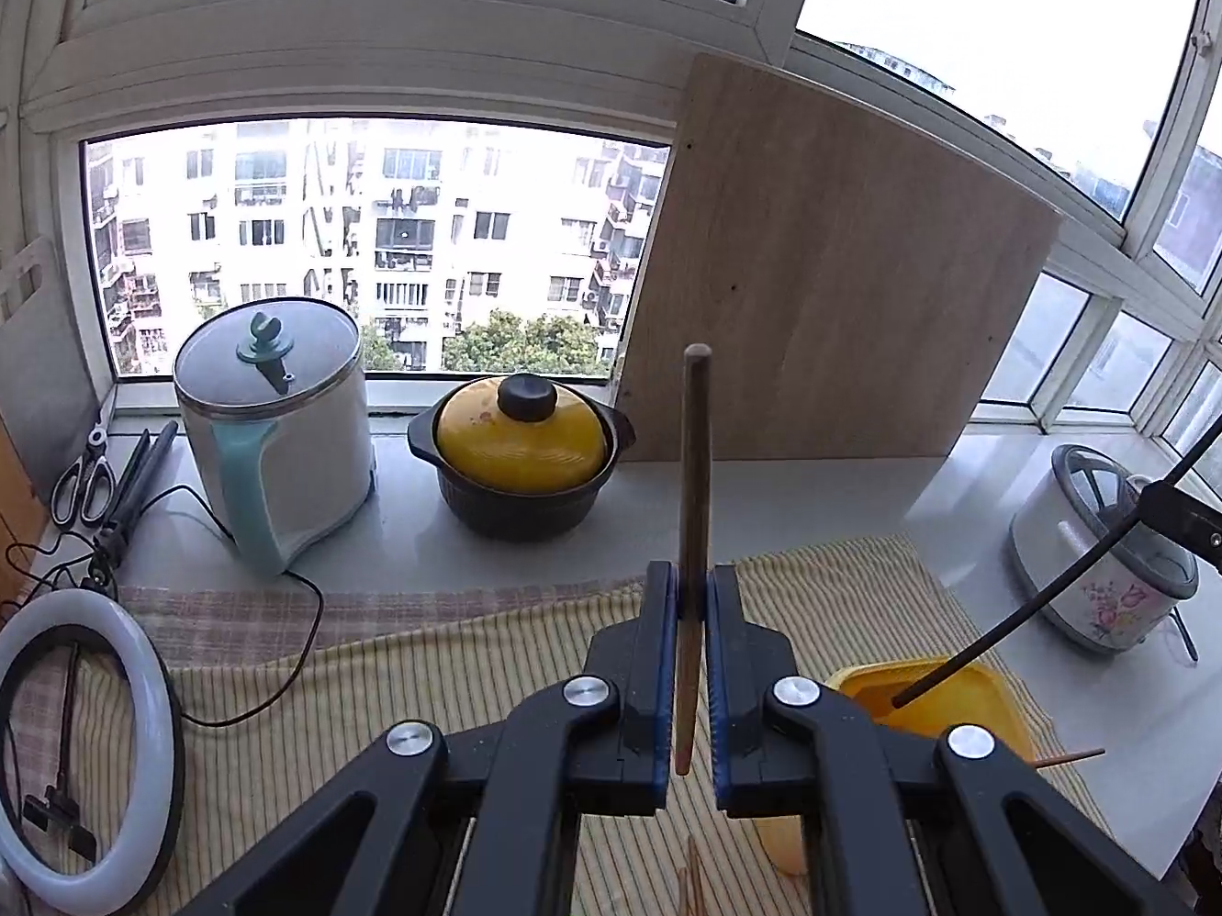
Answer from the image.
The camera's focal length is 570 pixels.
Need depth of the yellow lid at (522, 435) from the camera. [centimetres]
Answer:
~44.0 centimetres
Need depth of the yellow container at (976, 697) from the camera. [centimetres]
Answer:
~31.2 centimetres
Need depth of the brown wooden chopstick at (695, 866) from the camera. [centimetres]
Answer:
~29.0 centimetres
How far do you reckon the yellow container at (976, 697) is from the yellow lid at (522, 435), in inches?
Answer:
~15.3 inches
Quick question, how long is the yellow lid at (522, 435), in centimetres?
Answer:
~14.6 centimetres
